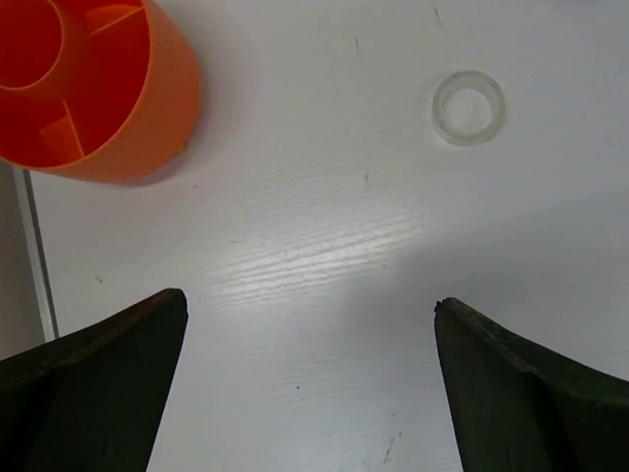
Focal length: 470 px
camera-to-surface at (x=228, y=383) minus camera-to-surface at (x=63, y=343)?
Answer: 27.5 cm
How much distance separates the camera from the surface at (x=354, y=15)?
Answer: 36.7 cm
From the camera's point of view, is the surface at (x=85, y=409) or the surface at (x=228, y=186) farther away?
Answer: the surface at (x=228, y=186)
Checking: how far is the surface at (x=484, y=219) from my camera right now?
Answer: 34.2 cm
Give the depth of the surface at (x=467, y=257) relative to the camera.
Answer: 34.3 cm
Kindly provide the distance between the surface at (x=228, y=186) and the surface at (x=467, y=257).
Answer: 19.5 cm
